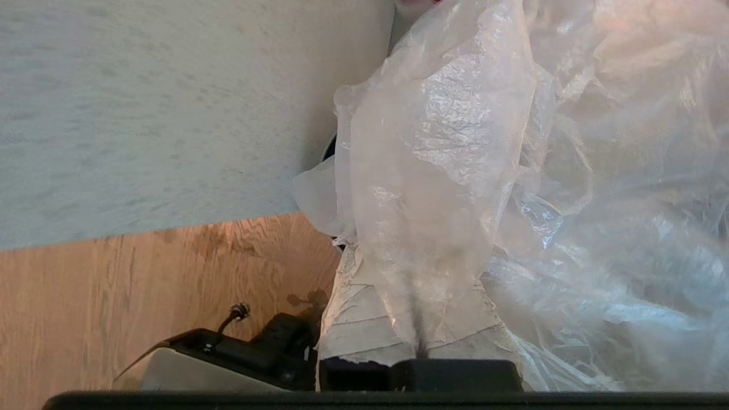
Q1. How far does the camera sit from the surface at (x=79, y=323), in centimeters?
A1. around 91.4cm

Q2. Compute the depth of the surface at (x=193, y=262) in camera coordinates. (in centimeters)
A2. around 81.9cm

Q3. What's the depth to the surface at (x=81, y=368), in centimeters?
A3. around 91.9cm

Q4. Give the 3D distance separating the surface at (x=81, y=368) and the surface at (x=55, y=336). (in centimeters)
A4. around 11.1cm

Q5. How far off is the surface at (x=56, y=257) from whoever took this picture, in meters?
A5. around 0.926m

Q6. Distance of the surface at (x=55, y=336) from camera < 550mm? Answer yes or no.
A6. no

